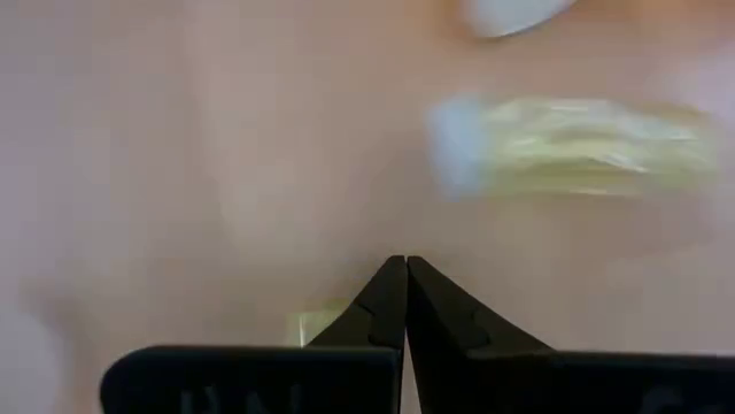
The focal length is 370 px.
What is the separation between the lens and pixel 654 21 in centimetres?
11.2

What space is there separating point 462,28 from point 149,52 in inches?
4.03

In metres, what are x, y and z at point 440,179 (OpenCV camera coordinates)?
(0.021, -0.009, 0.113)

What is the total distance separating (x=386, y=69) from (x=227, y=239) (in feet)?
0.237

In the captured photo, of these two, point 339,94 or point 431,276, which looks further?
point 339,94

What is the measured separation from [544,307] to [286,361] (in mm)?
95

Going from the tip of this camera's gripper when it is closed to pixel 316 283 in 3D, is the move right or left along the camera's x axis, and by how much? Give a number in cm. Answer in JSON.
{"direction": "left", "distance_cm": 2.6}

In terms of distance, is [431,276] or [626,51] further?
[626,51]

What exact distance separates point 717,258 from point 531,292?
5.4 centimetres

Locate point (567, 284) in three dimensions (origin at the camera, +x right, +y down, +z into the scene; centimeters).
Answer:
(5.8, 2.1, 10.8)

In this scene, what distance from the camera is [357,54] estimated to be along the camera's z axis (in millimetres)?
117

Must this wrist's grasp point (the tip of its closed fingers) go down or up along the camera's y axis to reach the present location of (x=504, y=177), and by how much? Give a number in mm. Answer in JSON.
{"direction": "up", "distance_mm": 29}

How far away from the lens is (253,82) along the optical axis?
119 millimetres

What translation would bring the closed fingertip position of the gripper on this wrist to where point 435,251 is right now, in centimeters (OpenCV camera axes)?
(0.9, -0.7, 0.2)

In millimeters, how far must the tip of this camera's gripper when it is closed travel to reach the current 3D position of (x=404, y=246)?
9

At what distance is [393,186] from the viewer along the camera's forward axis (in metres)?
0.113

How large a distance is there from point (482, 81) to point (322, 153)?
0.054 meters

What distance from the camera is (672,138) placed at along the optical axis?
10.9 cm

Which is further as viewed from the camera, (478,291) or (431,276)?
(478,291)

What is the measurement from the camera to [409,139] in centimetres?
11.4

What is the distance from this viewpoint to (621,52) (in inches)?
4.41

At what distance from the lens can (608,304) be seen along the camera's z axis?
0.350 feet

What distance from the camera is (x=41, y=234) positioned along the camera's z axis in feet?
0.393

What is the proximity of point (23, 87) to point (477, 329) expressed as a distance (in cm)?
16.1

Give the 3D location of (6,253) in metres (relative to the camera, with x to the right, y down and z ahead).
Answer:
(-0.119, 0.014, 0.120)
